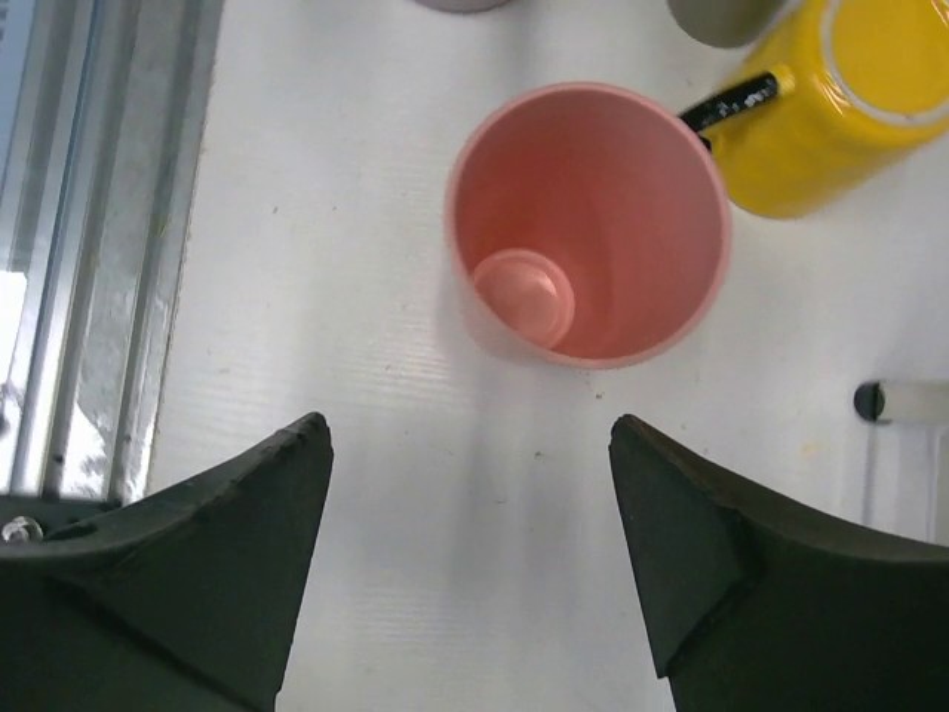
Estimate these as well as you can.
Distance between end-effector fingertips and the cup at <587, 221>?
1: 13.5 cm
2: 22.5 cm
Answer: 1
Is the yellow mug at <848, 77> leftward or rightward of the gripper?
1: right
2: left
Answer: 1
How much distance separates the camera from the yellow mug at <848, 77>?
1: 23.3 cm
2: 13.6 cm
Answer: 1
